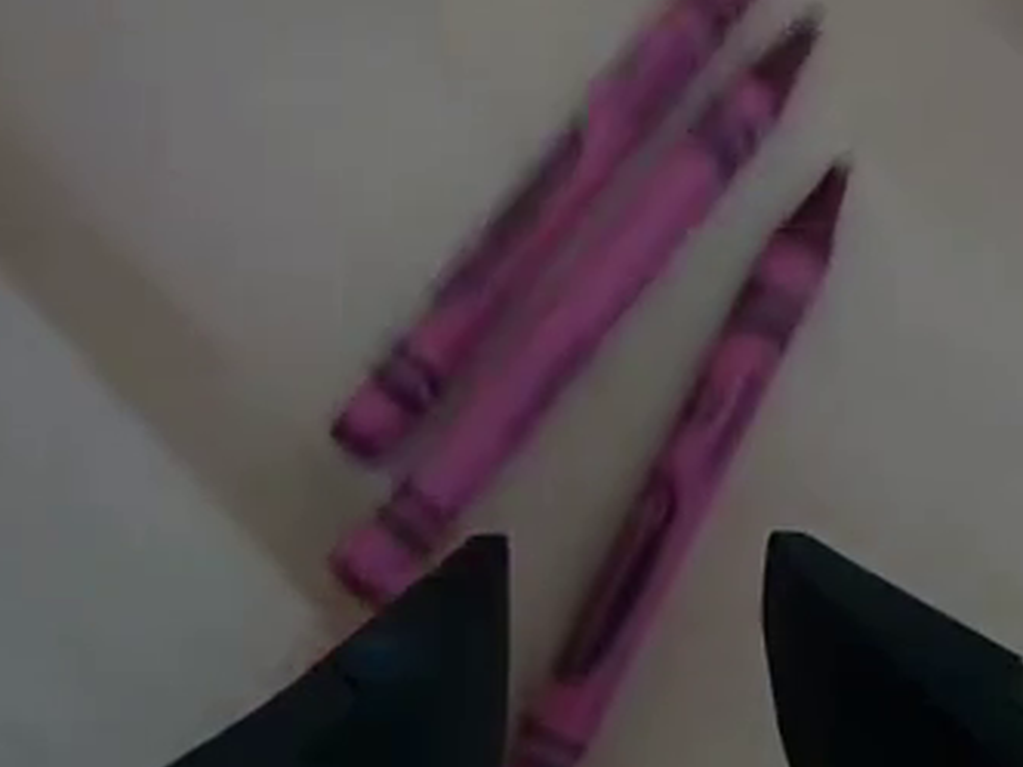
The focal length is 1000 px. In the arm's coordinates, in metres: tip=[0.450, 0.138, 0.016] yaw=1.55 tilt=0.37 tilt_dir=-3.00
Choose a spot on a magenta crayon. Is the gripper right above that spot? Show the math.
Magenta crayon: at (516, 247)
Going straight down, the gripper lands at: (644, 542)
Gap right in the image ≈ -0.016 m
Gap up in the image ≈ 0.037 m
Image right, in the arm's axes = (cos(yaw), sin(yaw)) = (cos(1.55), sin(1.55)) = (0.021, 1.000)
Image up, in the arm's axes = (-sin(yaw), cos(yaw)) = (-1.000, 0.021)
Move = gap right × image right + gap up × image up = -0.016 × (0.021, 1.000) + 0.037 × (-1.000, 0.021) = (-0.037, -0.015) m
New position = tip + move = (0.450, 0.138) + (-0.037, -0.015) = (0.413, 0.123) m
Distance to move = √((-0.037)² + (-0.015)²) = 0.040 m
Lined up (within 0.02 m)? 0.040 ≥ 0.02, so no
